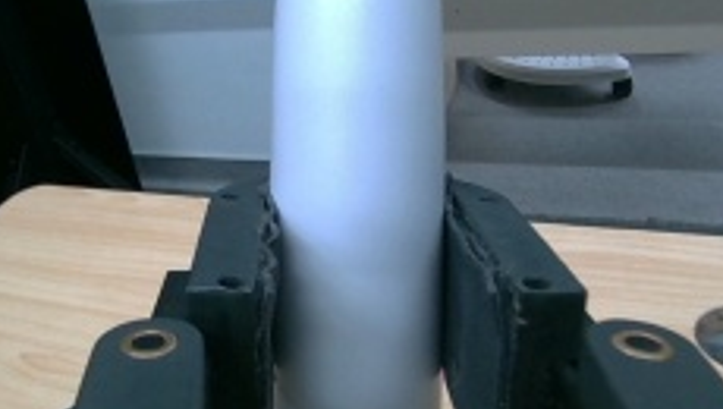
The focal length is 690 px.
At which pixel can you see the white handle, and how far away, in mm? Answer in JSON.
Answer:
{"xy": [359, 177], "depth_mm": 90}

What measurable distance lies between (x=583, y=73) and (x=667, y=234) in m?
1.452

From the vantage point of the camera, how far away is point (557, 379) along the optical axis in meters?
0.077

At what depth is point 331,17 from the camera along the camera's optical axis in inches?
3.56

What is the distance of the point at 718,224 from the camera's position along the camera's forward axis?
133.0 centimetres

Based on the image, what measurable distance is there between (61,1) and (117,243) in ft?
3.082

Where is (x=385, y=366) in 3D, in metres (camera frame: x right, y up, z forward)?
(0.003, -0.022, 0.092)

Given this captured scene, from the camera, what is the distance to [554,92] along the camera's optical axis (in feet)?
6.147

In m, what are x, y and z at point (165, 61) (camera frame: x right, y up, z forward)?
(-0.430, 0.312, 1.453)

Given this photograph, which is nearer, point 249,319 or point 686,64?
point 249,319

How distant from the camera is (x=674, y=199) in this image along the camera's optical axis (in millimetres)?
1412

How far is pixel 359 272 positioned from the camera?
91mm

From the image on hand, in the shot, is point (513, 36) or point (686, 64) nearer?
point (513, 36)

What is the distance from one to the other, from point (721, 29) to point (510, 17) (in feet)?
1.157

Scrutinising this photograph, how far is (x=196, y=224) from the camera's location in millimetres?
500

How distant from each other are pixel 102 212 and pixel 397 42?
493mm

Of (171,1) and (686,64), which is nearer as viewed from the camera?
(171,1)

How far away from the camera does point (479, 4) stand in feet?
4.266
